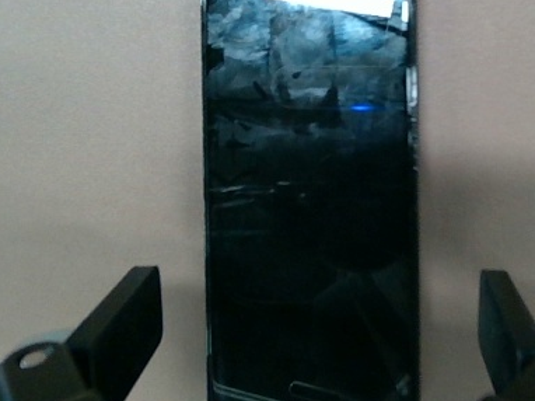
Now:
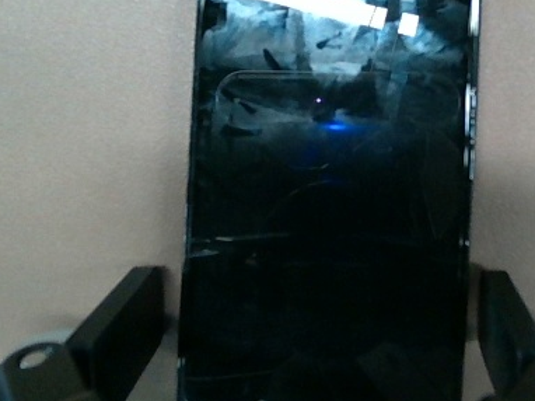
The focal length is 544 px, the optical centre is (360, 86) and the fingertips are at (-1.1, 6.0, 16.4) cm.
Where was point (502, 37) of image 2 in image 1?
[439, 57]
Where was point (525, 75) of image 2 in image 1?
[463, 84]
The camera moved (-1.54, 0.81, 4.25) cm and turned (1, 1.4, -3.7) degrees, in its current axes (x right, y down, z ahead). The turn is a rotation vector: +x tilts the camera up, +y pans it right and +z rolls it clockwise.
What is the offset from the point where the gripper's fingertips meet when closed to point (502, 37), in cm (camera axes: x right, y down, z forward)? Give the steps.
In image 1: (439, 57)
Lens distortion: small
Without the rotation = (439, 57) rotated by (-1, -1.4, 3.7) degrees = (427, 71)
Parallax in x = 427 - 502 = -75 px
Pixels from centre = 427 - 360 = 67 px
Depth = (focal length * move right - pixels from centre * move ahead) / parallax = (544 * (-1.54) - 67 * 4.25) / (-75) = (-837.76 - 284.75) / (-75) = -1122.51 / (-75) = 15.0 cm
Right of the camera = (x - centre x) * depth / focal length = (502 - 360) * 15.0 / 544 = 3.9 cm
Down from the camera = (y - centre y) * depth / focal length = (37 - 86) * 15.0 / 544 = -1.4 cm
Offset = (right, down, depth) - fingertips = (3.9, -1.4, 15.0) - (-1.1, 6.0, 16.4) = (5.0, -7.4, -1.4) cm
Between the fingers? no
